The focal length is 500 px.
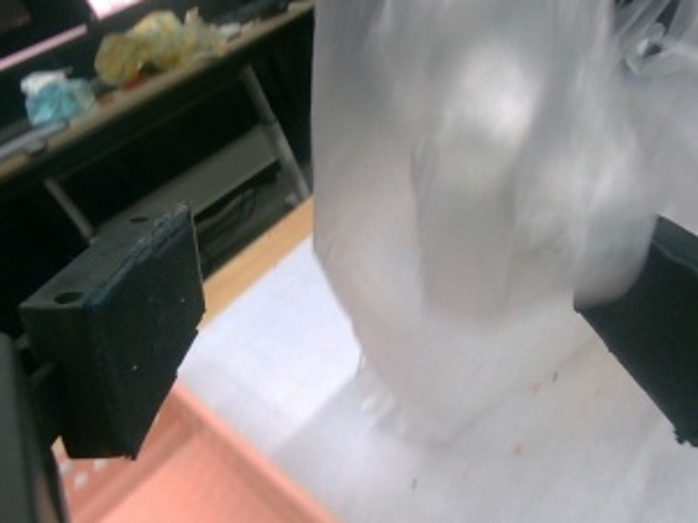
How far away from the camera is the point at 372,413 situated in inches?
13.35

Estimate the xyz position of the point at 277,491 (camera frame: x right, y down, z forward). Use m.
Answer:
(-0.034, 0.110, 0.238)

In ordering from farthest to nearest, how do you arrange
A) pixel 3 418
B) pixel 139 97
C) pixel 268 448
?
1. pixel 139 97
2. pixel 268 448
3. pixel 3 418

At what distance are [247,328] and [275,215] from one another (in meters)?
1.670

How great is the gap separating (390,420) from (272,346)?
0.458 ft

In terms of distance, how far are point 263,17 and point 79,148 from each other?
704 millimetres

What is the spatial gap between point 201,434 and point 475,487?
0.599 feet

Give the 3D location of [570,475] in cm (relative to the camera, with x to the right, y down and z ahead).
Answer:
(11.9, 11.5, 26.3)

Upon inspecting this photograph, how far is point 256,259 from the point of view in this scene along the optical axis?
0.579 metres

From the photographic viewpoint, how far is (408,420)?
1.065 feet

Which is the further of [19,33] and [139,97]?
[19,33]

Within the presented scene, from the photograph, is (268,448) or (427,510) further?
(268,448)

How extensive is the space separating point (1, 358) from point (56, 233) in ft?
5.550

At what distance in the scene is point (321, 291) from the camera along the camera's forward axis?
465 mm

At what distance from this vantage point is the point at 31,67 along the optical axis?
4.551 ft

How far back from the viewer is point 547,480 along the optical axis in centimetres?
26.6

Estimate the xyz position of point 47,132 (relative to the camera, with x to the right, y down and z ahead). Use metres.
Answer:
(-0.683, -0.292, 1.150)

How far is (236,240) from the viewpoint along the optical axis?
2053mm

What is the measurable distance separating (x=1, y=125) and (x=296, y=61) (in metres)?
1.226

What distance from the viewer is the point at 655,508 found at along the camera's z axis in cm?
23.7

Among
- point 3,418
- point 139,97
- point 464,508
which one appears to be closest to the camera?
point 3,418

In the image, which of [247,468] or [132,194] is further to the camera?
[132,194]

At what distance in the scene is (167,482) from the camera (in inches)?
13.76
